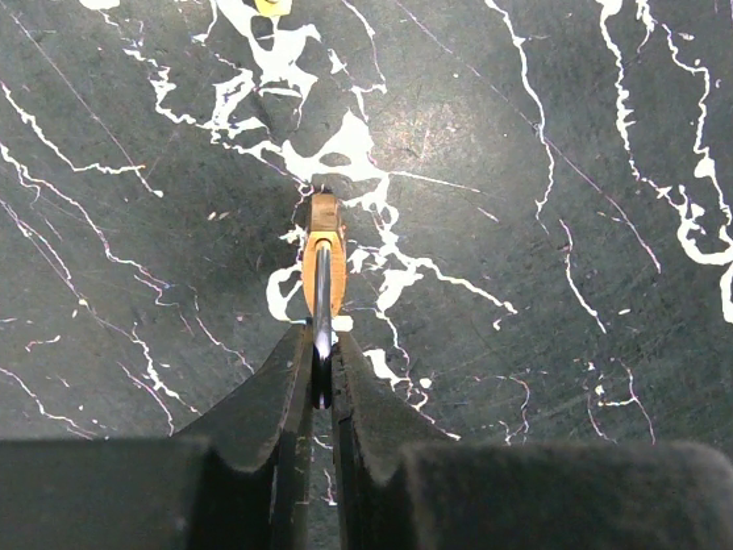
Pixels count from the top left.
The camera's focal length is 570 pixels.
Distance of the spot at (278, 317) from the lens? Roughly 7.9in from the viewpoint.
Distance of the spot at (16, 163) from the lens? Roughly 6.4in from the viewpoint.
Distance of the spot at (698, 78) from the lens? Roughly 7.3in from the viewpoint.
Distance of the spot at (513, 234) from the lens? Roughly 7.8in from the viewpoint.
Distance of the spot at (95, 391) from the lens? Roughly 7.9in from the viewpoint.
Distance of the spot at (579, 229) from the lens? Roughly 8.0in from the viewpoint.
